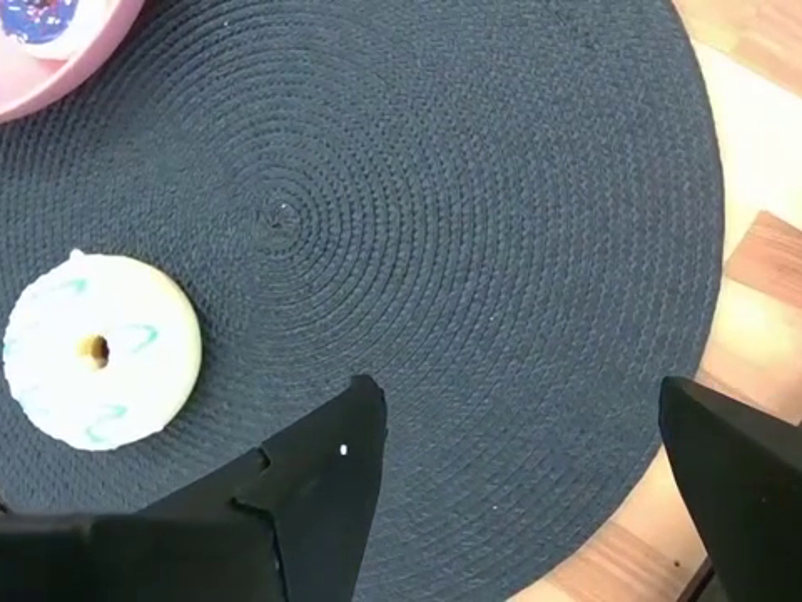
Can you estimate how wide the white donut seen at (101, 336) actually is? I'd estimate 8.2 centimetres.
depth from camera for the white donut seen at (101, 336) Roughly 23.1 centimetres.
